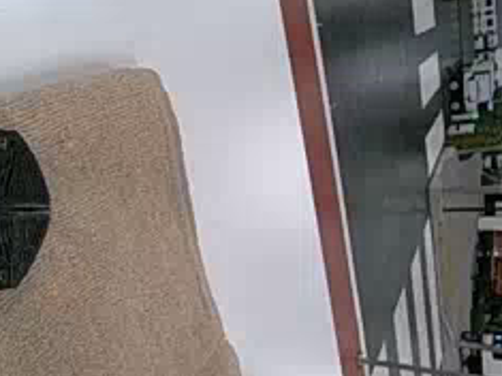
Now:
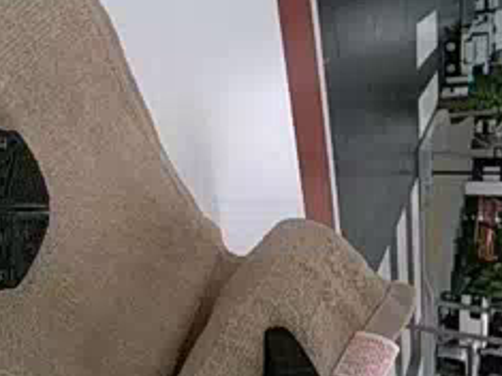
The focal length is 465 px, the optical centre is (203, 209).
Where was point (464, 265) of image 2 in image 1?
[483, 303]
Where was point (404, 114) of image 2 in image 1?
[412, 153]
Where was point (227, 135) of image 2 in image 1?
[250, 215]
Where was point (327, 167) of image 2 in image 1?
[338, 210]
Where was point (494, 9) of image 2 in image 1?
[494, 48]
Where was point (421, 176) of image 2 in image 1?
[433, 214]
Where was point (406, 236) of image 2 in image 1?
[422, 277]
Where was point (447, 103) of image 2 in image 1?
[454, 140]
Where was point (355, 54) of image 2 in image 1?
[360, 97]
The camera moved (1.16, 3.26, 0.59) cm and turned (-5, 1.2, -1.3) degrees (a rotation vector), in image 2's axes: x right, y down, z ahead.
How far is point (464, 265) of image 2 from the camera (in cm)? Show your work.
In image 1: (483, 303)
Lens distortion: small
Corrected for the turn = (483, 303) rotated by (5, -1.2, 1.3) degrees = (464, 267)
Shift in y = 267 - 265 = 2 px, too small to triangulate
Estimated depth ≈ 1012.8 cm
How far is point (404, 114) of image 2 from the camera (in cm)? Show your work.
In image 1: (412, 153)
Lens distortion: small
Corrected for the turn = (412, 153) rotated by (5, -1.2, 1.3) degrees = (405, 117)
Shift in y = 117 - 114 = 3 px, too small to triangulate
Estimated depth ≈ 545.4 cm
